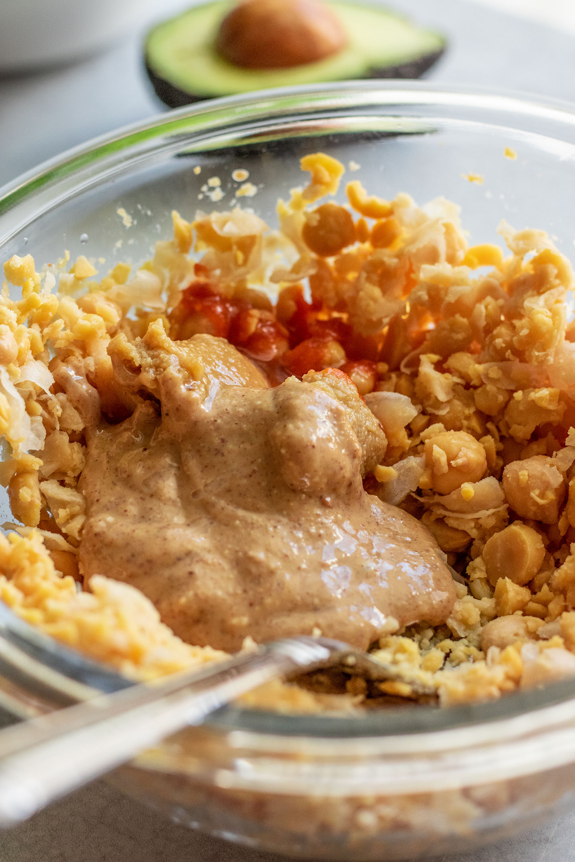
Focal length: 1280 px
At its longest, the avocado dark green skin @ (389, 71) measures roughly 8 cm.
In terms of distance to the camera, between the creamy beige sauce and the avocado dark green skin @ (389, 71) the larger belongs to the avocado dark green skin.
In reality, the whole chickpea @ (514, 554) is 1 cm wide.
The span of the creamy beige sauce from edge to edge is 7 cm.
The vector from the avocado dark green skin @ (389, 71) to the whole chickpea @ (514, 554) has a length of 17 cm.
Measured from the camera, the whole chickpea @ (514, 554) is 23 cm away.
